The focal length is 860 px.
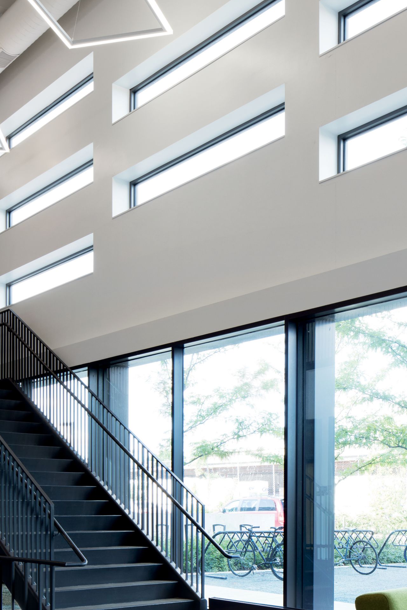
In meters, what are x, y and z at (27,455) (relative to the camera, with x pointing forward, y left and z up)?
(11.57, 2.36, -2.04)

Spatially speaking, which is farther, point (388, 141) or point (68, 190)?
point (68, 190)

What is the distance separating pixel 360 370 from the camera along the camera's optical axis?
7850 millimetres

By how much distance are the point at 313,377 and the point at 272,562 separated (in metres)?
1.96

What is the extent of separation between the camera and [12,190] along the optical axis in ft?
48.2

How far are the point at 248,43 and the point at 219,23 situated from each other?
3.22ft

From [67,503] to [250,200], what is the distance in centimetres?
432

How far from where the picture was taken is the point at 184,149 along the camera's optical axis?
10.7 meters

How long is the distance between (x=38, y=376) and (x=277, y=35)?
21.5 feet

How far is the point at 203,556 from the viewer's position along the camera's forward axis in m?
9.25

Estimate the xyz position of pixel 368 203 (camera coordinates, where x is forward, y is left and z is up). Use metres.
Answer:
(7.67, -1.47, 0.90)

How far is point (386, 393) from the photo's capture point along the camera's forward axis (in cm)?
756

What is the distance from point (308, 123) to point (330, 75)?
18.7 inches

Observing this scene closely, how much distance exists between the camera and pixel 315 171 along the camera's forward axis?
8283mm

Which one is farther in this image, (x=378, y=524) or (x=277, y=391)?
(x=277, y=391)

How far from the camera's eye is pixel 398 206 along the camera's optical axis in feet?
24.2

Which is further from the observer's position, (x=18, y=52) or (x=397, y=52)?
(x=18, y=52)

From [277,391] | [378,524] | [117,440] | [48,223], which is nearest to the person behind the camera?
[378,524]

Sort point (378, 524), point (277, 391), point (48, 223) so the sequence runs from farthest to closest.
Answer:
point (48, 223) → point (277, 391) → point (378, 524)

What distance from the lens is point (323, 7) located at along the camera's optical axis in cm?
852

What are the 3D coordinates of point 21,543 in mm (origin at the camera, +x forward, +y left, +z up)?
(9219, 1977, -2594)

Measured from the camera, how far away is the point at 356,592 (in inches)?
295

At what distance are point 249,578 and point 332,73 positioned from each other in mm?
5151
